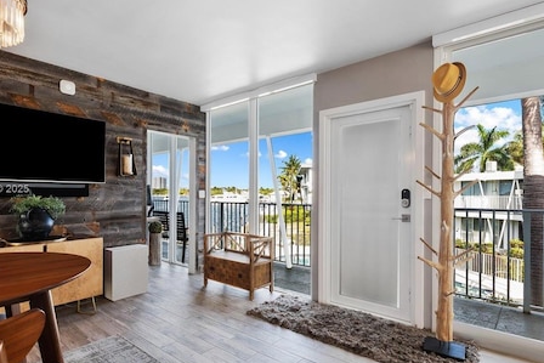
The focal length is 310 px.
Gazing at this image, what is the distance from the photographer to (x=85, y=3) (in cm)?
217

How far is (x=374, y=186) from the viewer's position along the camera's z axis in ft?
10.3

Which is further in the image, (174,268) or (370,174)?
(174,268)

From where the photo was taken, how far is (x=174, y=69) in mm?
3375

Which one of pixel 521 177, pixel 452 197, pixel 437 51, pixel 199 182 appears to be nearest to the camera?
pixel 452 197

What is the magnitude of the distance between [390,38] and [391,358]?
2.53 metres

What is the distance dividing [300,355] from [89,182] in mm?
2805

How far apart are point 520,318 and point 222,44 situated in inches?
144

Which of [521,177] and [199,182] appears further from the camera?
[199,182]

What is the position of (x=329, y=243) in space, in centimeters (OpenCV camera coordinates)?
(61, 67, 337)

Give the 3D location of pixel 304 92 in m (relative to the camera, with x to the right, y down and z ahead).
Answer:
(0.42, -1.17, 4.19)

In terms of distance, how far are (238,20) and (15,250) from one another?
264 cm

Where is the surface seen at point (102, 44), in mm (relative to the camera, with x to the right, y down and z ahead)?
(-1523, -1225, 2784)

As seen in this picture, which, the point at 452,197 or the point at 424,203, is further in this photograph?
the point at 424,203

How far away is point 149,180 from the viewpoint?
6314 millimetres

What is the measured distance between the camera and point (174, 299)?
342 cm

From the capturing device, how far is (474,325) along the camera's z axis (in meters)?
2.63

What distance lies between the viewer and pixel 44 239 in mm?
2811

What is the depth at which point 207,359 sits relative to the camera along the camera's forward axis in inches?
86.2

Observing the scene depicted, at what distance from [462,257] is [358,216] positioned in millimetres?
960

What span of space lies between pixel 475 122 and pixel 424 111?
0.51m

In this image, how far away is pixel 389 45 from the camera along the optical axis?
286cm

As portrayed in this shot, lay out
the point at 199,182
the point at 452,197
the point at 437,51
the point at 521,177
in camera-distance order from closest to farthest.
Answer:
the point at 452,197
the point at 437,51
the point at 521,177
the point at 199,182
